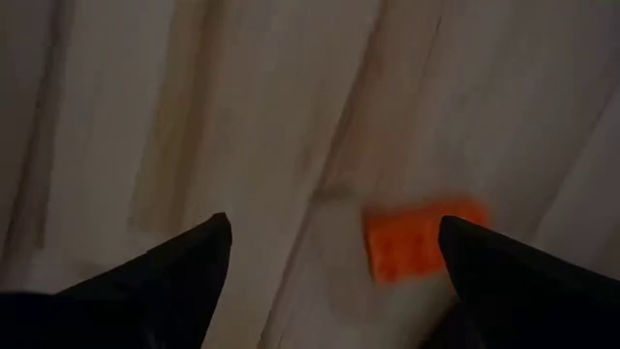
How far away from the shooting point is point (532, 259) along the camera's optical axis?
0.073 metres

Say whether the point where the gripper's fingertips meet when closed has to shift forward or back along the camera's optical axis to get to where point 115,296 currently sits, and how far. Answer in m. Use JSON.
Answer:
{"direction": "back", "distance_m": 0.055}

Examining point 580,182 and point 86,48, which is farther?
point 580,182

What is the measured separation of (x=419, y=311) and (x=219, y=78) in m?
0.185

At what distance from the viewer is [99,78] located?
153 mm

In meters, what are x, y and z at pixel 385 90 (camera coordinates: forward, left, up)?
(0.164, -0.038, 0.045)

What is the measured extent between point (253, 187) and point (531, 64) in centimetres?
16.4

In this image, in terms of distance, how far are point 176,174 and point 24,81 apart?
3.24 inches

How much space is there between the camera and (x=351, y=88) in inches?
6.41

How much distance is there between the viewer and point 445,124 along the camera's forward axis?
6.75 inches

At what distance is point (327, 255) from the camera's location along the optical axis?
0.610 feet

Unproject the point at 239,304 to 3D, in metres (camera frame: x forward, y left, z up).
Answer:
(0.191, 0.044, -0.078)

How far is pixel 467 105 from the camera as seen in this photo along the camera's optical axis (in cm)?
16.9

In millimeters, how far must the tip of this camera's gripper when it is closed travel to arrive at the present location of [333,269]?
87

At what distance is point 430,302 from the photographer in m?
0.200

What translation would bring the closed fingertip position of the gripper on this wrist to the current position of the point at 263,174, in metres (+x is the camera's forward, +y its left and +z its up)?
(0.062, 0.037, 0.020)

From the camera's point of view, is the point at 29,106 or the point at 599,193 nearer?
the point at 29,106

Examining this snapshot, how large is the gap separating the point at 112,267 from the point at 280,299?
9.9 centimetres

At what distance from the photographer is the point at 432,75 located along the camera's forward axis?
164 millimetres

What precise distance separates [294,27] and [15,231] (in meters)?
0.185

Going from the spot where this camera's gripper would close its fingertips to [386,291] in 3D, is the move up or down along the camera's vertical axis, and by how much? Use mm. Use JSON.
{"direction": "down", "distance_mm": 52}

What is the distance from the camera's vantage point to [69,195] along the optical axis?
0.166 meters

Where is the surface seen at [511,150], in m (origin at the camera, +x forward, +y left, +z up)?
(0.178, -0.114, 0.015)

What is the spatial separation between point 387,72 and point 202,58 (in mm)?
94
